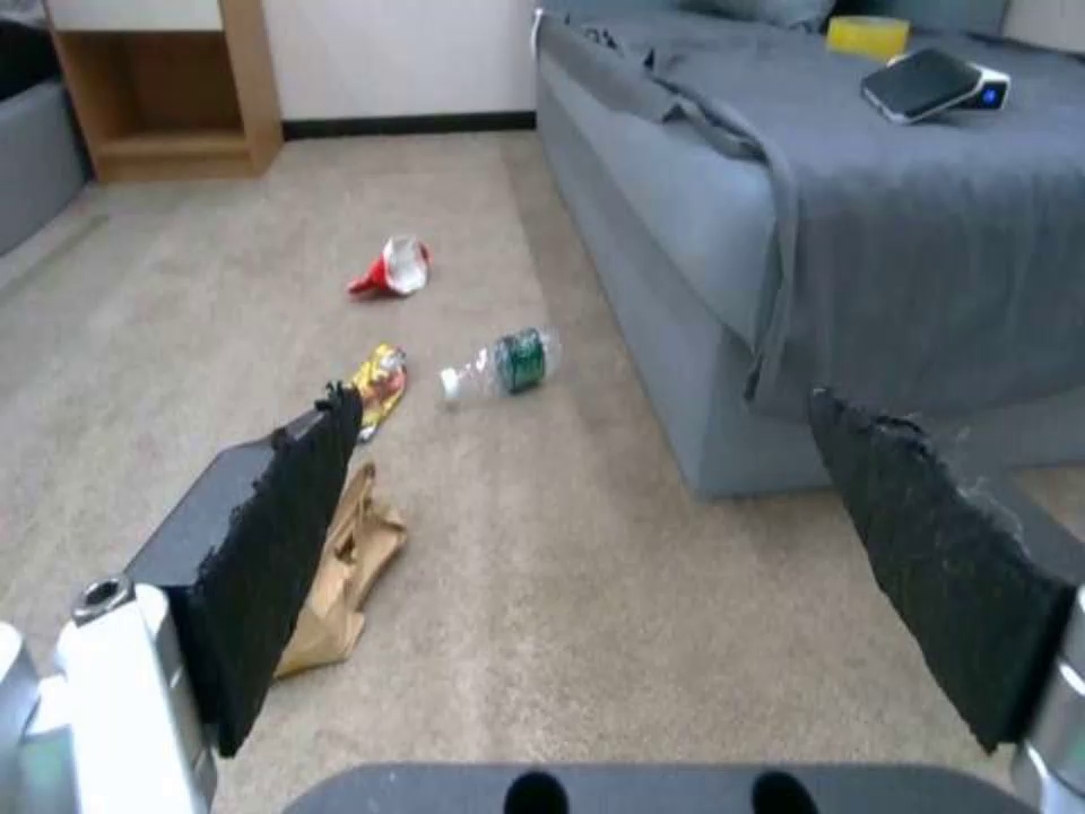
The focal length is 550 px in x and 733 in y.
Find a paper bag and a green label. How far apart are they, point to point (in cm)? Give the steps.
Paper bag: at (367, 533), depth ~ 57.2 cm
Green label: at (521, 357), depth ~ 77.8 cm
Gap across the image ~ 21.4 cm
Depth gap = 77.8 - 57.2 = 20.6 cm
Distance = sqrt(gap across the image**2 + depth gap**2) = sqrt(21.4**2 + 20.6**2) = 29.7 cm
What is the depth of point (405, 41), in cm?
172.0
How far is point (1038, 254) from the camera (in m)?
0.496
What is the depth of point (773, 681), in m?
0.499
